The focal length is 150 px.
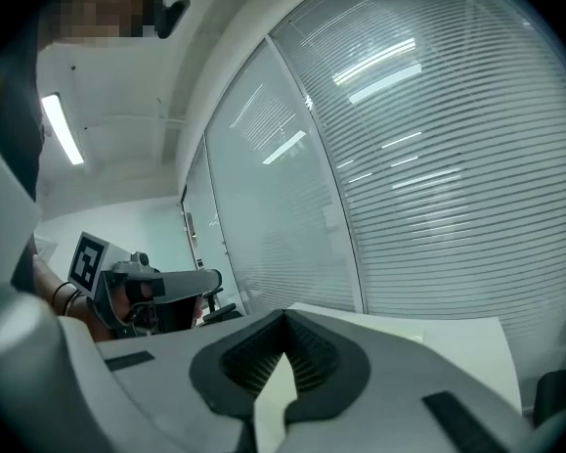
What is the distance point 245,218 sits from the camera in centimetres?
91.3

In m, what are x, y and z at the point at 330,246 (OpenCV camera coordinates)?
(0.178, 0.072, 0.528)

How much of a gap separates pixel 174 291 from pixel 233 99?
124.1 centimetres

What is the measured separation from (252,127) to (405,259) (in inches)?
36.31

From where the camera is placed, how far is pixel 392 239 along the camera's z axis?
370 mm

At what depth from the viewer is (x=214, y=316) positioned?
797mm

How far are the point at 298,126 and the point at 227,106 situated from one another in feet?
2.625

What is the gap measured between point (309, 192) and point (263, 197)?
28.6cm

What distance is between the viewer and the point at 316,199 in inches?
21.35

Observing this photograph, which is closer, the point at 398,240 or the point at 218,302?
the point at 398,240

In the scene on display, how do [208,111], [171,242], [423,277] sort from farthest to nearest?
[171,242], [208,111], [423,277]

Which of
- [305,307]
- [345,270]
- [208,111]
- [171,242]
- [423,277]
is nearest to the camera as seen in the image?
[423,277]

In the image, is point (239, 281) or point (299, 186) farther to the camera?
point (239, 281)

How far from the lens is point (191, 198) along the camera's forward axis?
1903 mm

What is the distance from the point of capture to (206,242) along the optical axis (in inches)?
63.21

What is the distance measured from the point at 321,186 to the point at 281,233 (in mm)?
300

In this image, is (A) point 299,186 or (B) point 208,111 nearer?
(A) point 299,186

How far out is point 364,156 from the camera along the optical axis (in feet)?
1.278

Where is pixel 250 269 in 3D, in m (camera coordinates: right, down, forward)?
(-0.222, 0.293, 0.975)

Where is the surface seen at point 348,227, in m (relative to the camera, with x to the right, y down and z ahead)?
(0.218, 0.002, 0.465)

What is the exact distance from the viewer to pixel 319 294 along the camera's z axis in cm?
59.7

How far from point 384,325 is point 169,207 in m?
3.480

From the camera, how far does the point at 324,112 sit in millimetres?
447
